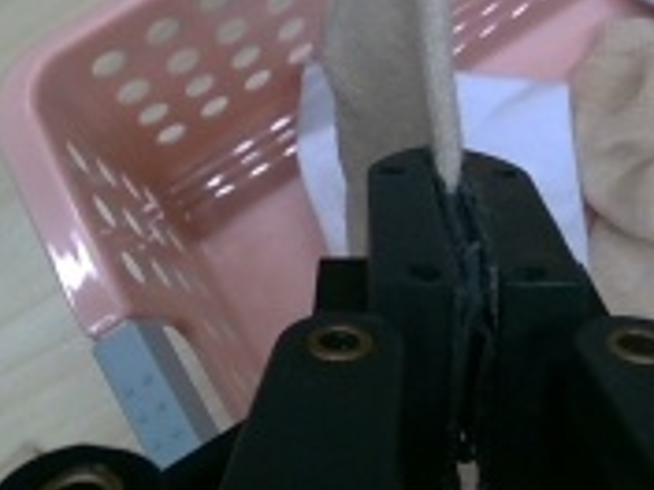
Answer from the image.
> what depth is the point at (79, 232) at
(in metres)
Approx. 0.173 m
> need distance the point at (644, 213) to the point at (310, 220)
(in metres)
Approx. 0.099 m
> distance camera the point at (76, 477)
(in metres)
Approx. 0.063 m
